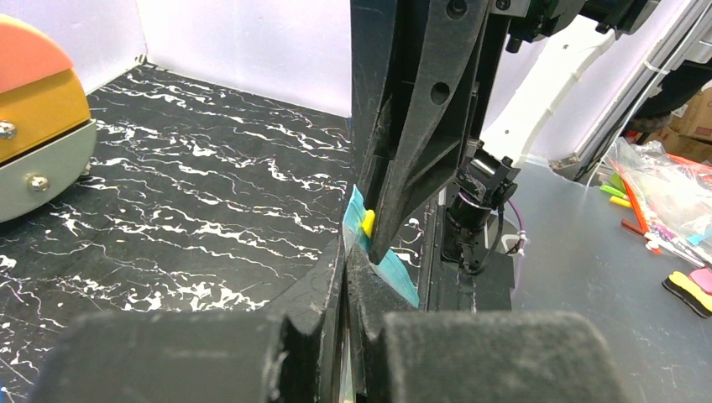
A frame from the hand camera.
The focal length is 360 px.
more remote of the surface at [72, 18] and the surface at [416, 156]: surface at [72, 18]
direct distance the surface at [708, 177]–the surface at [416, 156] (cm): 89.4
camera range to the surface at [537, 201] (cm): 69.6
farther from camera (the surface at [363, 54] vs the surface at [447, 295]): surface at [447, 295]
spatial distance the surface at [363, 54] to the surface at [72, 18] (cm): 78.7
